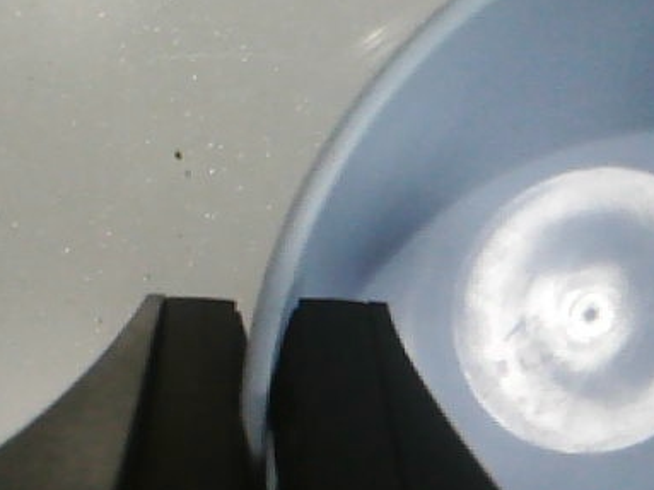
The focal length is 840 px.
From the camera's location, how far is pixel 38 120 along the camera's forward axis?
0.492 ft

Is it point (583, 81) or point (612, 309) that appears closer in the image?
point (583, 81)

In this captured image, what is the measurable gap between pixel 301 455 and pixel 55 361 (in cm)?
8.9

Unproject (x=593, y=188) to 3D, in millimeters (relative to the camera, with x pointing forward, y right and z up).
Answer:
(158, 49, 11)

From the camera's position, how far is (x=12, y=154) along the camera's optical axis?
5.93 inches

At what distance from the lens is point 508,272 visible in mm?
161

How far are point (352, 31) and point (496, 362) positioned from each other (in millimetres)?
68

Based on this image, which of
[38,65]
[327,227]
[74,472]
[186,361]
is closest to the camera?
[74,472]

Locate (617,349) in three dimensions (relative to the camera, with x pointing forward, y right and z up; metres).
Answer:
(0.167, 0.055, -0.019)

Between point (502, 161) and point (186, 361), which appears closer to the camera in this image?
point (186, 361)

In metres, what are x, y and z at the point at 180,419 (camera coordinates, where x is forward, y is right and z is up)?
(0.089, -0.016, -0.018)

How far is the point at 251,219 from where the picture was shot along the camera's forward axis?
15.6cm

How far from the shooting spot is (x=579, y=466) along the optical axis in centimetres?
17.0

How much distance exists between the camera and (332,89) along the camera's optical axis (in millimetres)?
153

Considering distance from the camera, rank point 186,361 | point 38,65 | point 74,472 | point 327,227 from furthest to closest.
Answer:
point 38,65 > point 327,227 > point 186,361 > point 74,472

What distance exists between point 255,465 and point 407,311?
0.073 metres

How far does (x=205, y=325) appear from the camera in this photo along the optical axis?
108 mm

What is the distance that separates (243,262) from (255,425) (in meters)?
0.067

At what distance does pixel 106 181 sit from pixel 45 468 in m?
0.086

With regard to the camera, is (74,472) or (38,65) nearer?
(74,472)

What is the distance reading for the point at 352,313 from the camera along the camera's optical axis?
0.113 m

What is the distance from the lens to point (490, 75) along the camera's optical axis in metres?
0.127

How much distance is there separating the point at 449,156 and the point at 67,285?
0.074 m
